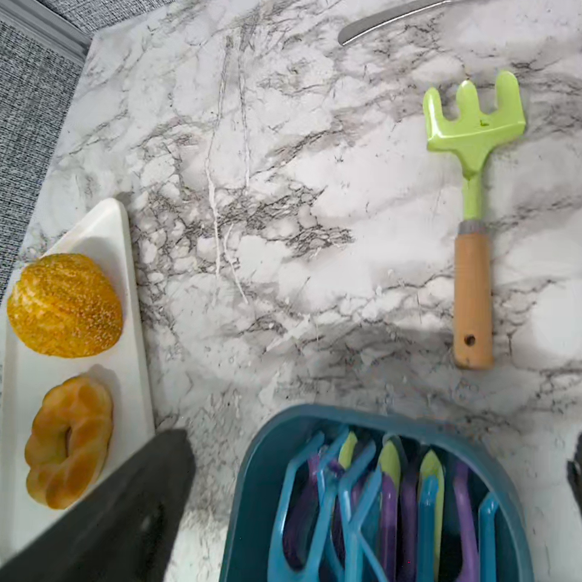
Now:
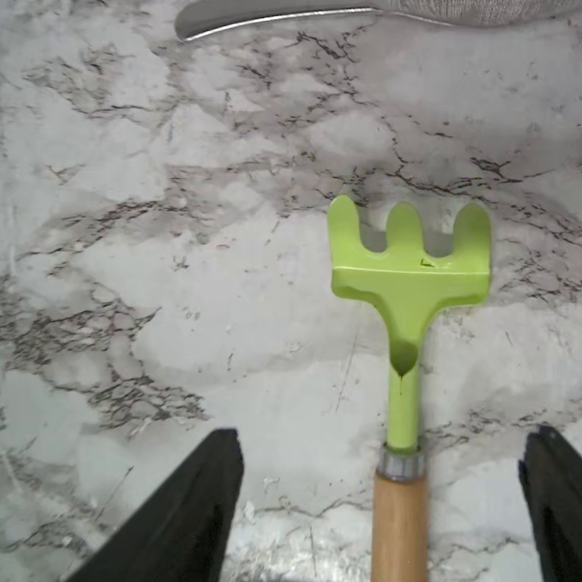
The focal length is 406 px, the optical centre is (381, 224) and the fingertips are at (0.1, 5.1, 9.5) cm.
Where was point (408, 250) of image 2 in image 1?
[471, 115]
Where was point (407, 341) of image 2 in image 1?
[474, 170]
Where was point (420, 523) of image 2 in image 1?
[483, 260]
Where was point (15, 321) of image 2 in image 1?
[247, 209]
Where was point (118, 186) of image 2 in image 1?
[305, 127]
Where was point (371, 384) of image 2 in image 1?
[453, 203]
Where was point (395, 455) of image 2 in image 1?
[466, 222]
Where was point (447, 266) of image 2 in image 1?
[498, 122]
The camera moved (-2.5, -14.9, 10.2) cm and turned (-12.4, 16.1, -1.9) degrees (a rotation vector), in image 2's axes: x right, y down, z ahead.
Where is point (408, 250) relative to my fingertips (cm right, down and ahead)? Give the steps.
Match in image 1: (471, 115)
Lens distortion: small
With the camera's turn undone = (471, 115) rotated by (12.4, -16.1, 1.9) degrees = (363, 18)
Parallax in y = 18 - 250 = -232 px
Pixels from centre = 18 - 224 = -206 px
Depth = (focal length * move down - pixels from centre * move ahead) / parallax = (406 * (-14.9) - (-206) * 10.2) / (-232) = (-6049.4 - (-2101.2)) / (-232) = -3948.2 / (-232) = 17.0 cm
Right of the camera = (x - centre x) * depth / focal length = (408 - 381) * 17.0 / 406 = 1.1 cm
Down from the camera = (y - centre y) * depth / focal length = (250 - 224) * 17.0 / 406 = 1.1 cm
From the fingertips = (right, down, depth) - fingertips = (1.1, 1.1, 17.0) - (0.1, 5.1, 9.5) = (1.0, -4.0, 7.5) cm
Between the fingers? no
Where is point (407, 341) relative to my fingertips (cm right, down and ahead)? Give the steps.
Match in image 1: (474, 170)
Lens distortion: small
With the camera's turn undone = (474, 170) rotated by (12.4, -16.1, 1.9) degrees = (363, 80)
Parallax in y = 80 - 341 = -261 px
Pixels from centre = 80 - 224 = -144 px
Depth = (focal length * move down - pixels from centre * move ahead) / parallax = (406 * (-14.9) - (-144) * 10.2) / (-261) = (-6049.4 - (-1468.8)) / (-261) = -4580.6 / (-261) = 17.6 cm
Right of the camera ≈ 1.1 cm
Down from the camera ≈ 4.7 cm
From the fingertips = (right, down, depth) - fingertips = (1.1, 4.7, 17.6) - (0.1, 5.1, 9.5) = (1.0, -0.4, 8.1) cm
Between the fingers? no
